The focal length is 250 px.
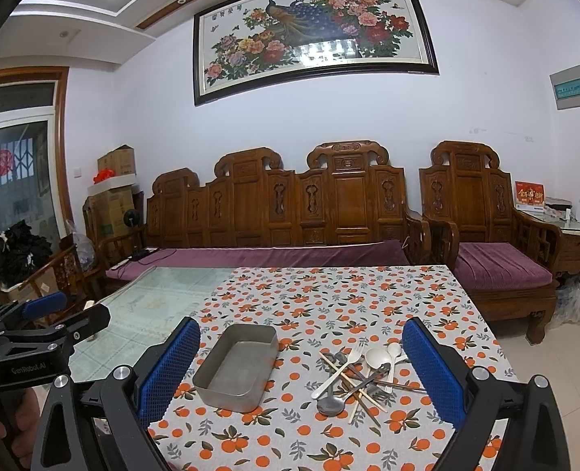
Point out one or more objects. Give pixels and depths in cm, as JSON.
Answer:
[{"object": "orange-print tablecloth", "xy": [343, 298], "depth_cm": 70.8}, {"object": "empty rectangular metal tray", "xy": [238, 367], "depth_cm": 47.3}]

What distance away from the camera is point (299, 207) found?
1.618m

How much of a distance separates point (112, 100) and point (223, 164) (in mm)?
1803

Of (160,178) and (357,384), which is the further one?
(160,178)

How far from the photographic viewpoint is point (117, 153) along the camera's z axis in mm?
1830

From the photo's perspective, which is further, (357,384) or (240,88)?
(240,88)

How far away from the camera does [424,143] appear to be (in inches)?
53.56

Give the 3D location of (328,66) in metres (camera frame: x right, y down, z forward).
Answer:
(0.245, -1.148, 1.393)

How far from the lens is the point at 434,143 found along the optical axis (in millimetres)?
1339

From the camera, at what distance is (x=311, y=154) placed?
61.75 inches

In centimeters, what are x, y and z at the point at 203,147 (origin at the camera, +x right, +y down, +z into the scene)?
(-68.1, -69.9, 180.7)

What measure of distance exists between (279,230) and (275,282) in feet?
2.661

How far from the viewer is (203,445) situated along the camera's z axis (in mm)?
281

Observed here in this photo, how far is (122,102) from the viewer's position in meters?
1.924

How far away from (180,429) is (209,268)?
2.626 feet

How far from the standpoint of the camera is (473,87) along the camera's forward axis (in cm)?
113.1

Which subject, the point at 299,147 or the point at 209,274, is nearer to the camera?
the point at 209,274

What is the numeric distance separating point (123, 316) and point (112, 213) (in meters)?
1.480
